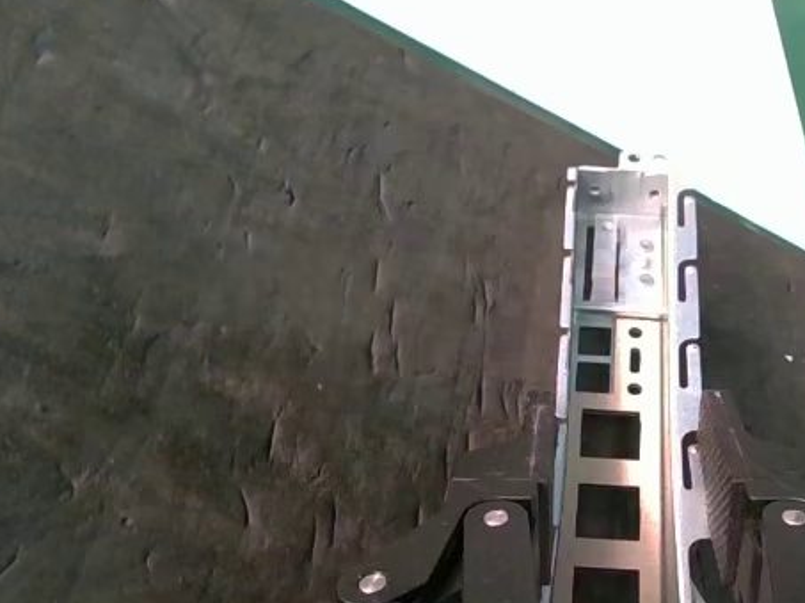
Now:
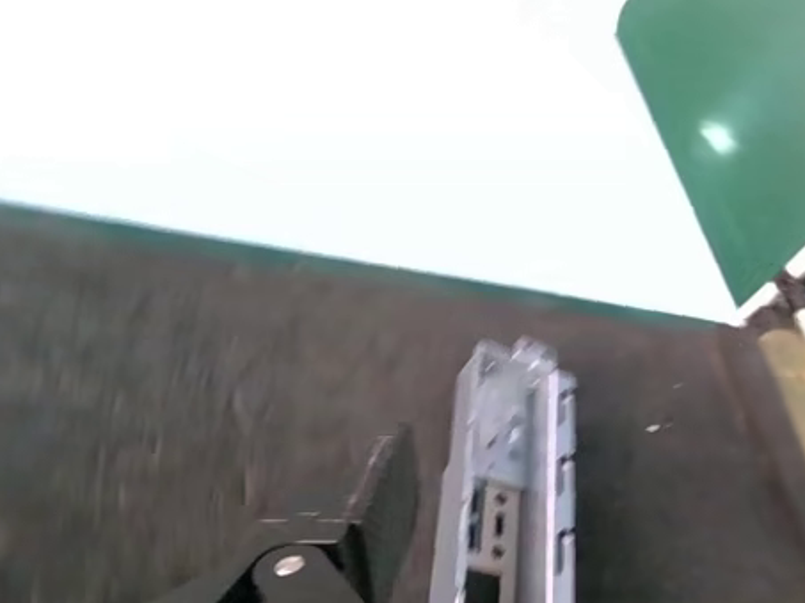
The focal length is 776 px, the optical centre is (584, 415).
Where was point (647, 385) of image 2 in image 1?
[790, 313]
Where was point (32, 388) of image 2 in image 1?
[179, 98]
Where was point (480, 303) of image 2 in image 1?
hidden
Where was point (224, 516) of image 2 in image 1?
[351, 298]
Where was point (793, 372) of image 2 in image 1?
out of view
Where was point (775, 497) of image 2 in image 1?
out of view
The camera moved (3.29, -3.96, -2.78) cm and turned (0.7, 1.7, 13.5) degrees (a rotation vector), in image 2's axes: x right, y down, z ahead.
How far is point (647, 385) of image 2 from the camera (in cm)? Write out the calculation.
Same point in image 1: (790, 313)
Lens distortion: small
Corrected for the turn = (790, 313) rotated by (-0.7, -1.7, -13.5) degrees = (737, 281)
Disparity in y = 281 − 385 = -104 px
Pixels from centre = 281 − 415 = -134 px
Depth = (focal length × move down − pixels from centre × move ahead) / disparity = (776 × (-3.96) − (-134) × (-2.78)) / (-104) = (-3072.96 − 372.52) / (-104) = -3445.48 / (-104) = 33.1 cm
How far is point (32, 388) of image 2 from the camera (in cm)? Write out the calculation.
Same point in image 1: (179, 98)
Lens distortion: small
Corrected for the turn = (179, 98) rotated by (-0.7, -1.7, -13.5) degrees = (88, 211)
Disparity in y = 211 − 388 = -177 px
Pixels from centre = 211 − 415 = -204 px
Depth = (focal length × move down − pixels from centre × move ahead) / disparity = (776 × (-3.96) − (-204) × (-2.78)) / (-177) = (-3072.96 − 567.12) / (-177) = -3640.08 / (-177) = 20.6 cm
